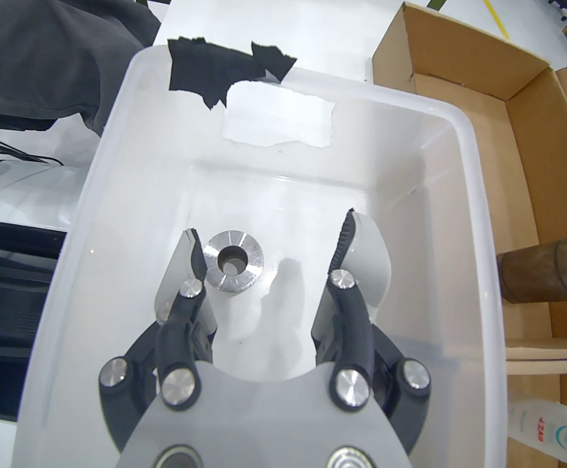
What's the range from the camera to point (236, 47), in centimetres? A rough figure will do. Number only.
25

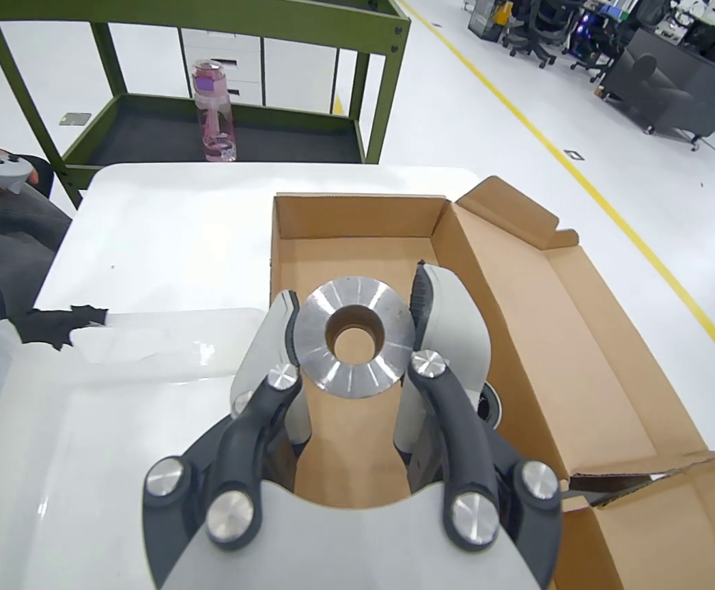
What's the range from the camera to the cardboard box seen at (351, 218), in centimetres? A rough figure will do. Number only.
41

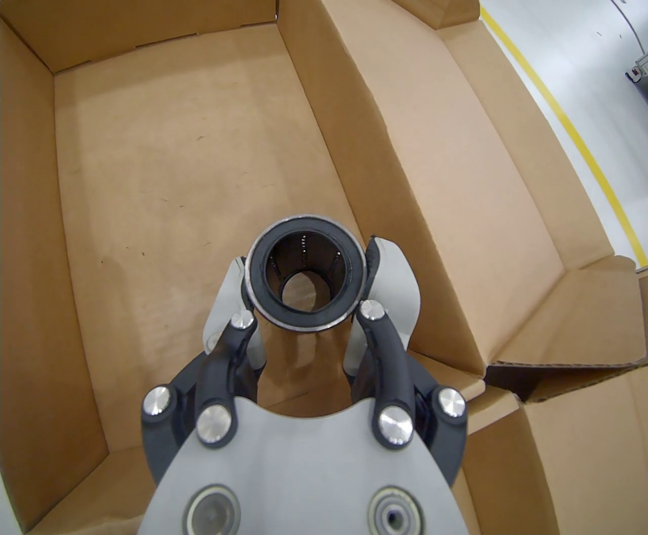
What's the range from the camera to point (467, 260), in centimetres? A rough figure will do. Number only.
12

